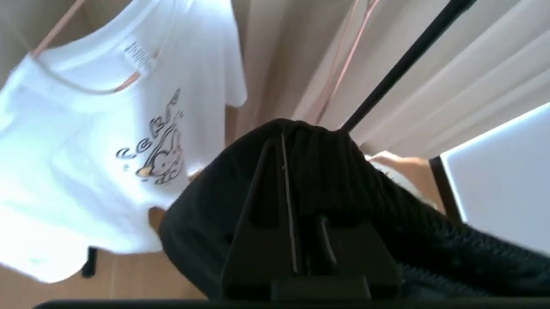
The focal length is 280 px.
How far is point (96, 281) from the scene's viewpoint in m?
1.088

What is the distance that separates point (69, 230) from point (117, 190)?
0.178 meters

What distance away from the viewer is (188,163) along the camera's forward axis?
2.917 ft

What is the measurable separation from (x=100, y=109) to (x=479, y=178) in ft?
5.225

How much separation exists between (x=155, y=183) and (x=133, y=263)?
722 mm

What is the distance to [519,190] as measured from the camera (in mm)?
1178

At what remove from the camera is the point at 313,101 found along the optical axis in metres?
1.028

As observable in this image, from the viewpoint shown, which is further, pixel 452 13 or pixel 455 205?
pixel 455 205

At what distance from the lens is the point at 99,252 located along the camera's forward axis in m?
1.116

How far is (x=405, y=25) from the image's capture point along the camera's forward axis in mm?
654

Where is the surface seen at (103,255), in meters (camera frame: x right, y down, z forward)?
(-0.684, 0.411, 1.122)

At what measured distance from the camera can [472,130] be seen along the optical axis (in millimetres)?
1292

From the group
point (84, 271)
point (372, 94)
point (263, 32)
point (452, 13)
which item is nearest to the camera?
point (452, 13)

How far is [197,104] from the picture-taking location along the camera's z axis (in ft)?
2.068

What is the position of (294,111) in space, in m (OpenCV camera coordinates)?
(0.069, -0.141, 0.929)

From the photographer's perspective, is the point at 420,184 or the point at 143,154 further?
the point at 420,184

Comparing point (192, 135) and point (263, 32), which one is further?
point (192, 135)

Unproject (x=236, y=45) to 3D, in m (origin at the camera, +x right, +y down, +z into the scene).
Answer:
(-0.073, -0.217, 0.565)

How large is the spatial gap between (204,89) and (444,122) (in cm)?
105.2

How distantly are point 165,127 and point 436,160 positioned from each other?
160.6 cm

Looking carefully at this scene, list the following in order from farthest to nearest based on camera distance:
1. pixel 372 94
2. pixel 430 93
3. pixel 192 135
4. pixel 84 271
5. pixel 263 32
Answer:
pixel 84 271 > pixel 430 93 > pixel 192 135 > pixel 263 32 > pixel 372 94

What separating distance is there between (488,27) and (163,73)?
0.734 meters

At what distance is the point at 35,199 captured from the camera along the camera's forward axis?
0.299m
